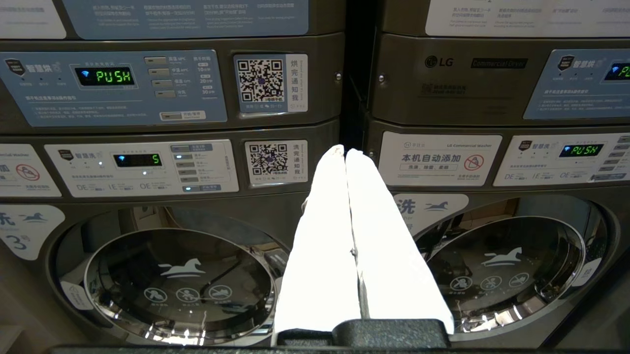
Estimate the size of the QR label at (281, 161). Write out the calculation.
Real size ≈ 9.9 cm
Edges: (248, 163), (307, 160)
Size in the image = √((307 − 248)² + (163 − 160)²) = 59 px
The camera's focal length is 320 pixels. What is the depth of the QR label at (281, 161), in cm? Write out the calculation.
Distance = focal length × real size / size in the image = 320 × 9.9 / 59 = 53.7 cm
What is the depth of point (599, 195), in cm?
62.7
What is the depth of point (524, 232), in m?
0.708
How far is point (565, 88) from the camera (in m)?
0.478
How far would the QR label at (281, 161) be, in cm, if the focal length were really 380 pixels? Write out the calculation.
Distance = focal length × real size / size in the image = 380 × 9.9 / 59 = 63.8 cm
